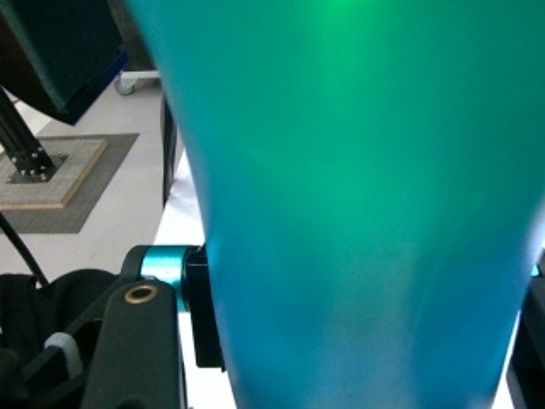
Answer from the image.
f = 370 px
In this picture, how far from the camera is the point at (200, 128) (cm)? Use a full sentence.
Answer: From the viewpoint of this photo, the point at (200, 128) is 5.1 cm away.
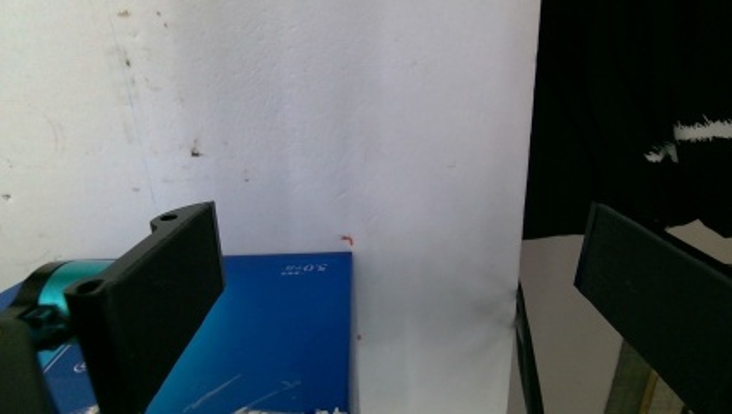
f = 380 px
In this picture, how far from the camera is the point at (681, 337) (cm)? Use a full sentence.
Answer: From the viewpoint of this photo, the point at (681, 337) is 7.0 cm away.
